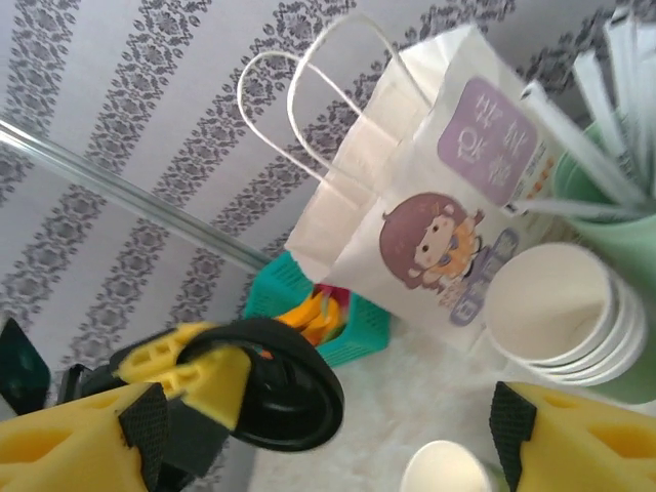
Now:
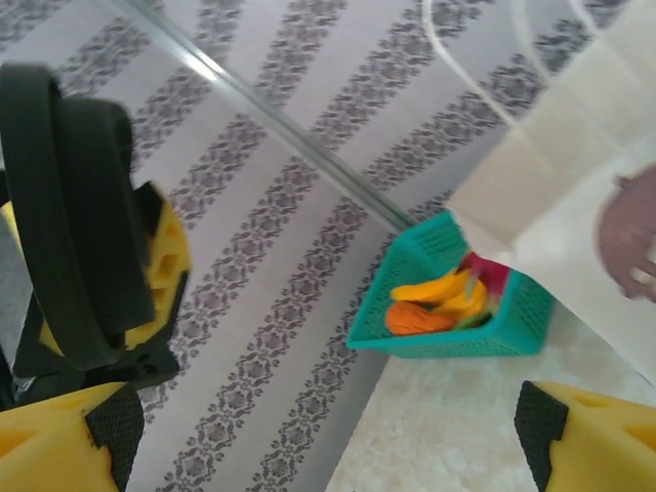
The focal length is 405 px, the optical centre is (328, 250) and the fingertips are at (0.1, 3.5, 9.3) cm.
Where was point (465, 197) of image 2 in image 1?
[299, 238]
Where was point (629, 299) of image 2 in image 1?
[413, 290]
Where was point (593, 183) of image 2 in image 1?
[369, 220]
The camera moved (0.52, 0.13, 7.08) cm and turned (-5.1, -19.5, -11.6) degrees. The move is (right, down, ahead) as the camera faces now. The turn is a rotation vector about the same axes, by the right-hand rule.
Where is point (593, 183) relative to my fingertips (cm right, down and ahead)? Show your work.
Same point in image 1: (369, 220)
Lens distortion: small
With the camera's turn undone = (369, 220) rotated by (5.1, 19.5, 11.6) degrees = (530, 203)
Shift in x = 530 - 593 = -63 px
Pixels from centre = 530 - 328 = 202 px
Depth = (focal length * move right - pixels from centre * move ahead) / shift = (405 * 0.52 - 202 * 7.08) / (-63) = (210.6 - 1430.16) / (-63) = -1219.56 / (-63) = 19.4 cm
Right of the camera: about 12.9 cm
Down from the camera: about -3.2 cm
From the fingertips = (right, down, depth) - fingertips = (12.9, -3.2, 19.4) - (0.1, 3.5, 9.3) = (12.8, -6.7, 10.1) cm
Is that point where the fingertips would close? no
